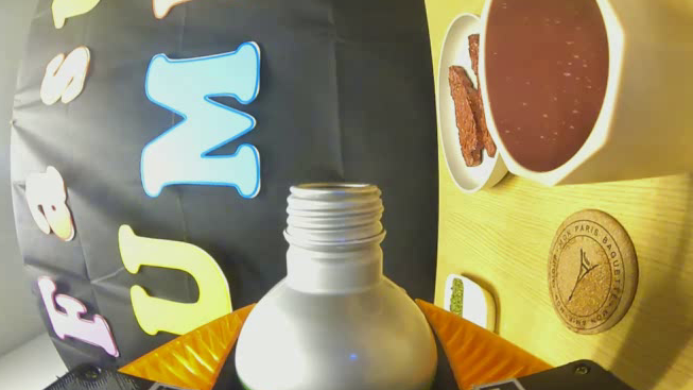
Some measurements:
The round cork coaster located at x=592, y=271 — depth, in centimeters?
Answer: ~16.3 centimeters
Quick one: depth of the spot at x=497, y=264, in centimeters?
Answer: ~31.2 centimeters
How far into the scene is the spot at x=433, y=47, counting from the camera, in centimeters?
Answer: ~56.2 centimeters
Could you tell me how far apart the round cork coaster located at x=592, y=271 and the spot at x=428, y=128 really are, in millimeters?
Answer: ~479 millimeters
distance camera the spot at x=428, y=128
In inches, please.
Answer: ~23.7 inches
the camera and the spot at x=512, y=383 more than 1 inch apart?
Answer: yes
